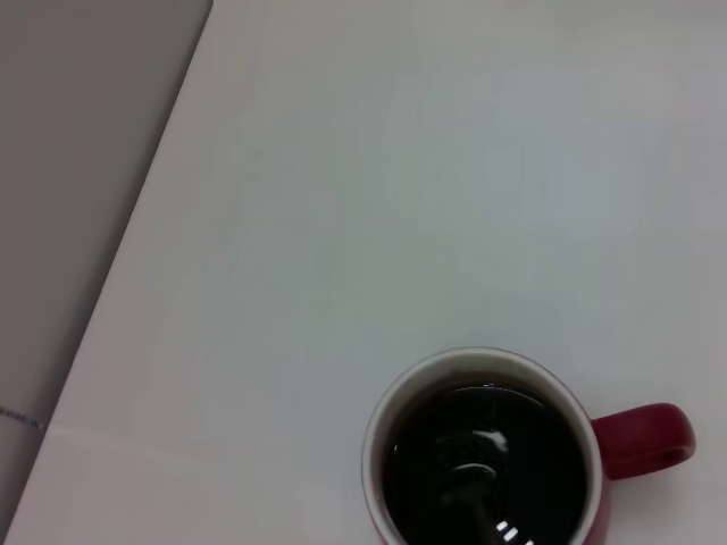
What distance is pixel column 117, row 162 from the camera at? (Unit: inches) A rough figure will do.
16 in.

depth check: the blue spoon near column 477, row 500 vs pixel column 518, row 105, which is farther
Pixel column 518, row 105.

How far does pixel column 386, row 223 lie from the point of view of this shot? (Unit: inches) A rough figure will do.
15 in.

How far is pixel column 351, row 332 from me, looking through this camera? (Unit: inches) A rough figure will do.
14 in.

Tell me the depth offset from pixel column 512, row 400 to pixel column 230, row 69. (Unit: inches) A rough figure will do.
7 in.

What's the distance from my viewpoint to pixel column 399, row 249? (Unit: inches) A rough figure will do.
14 in.

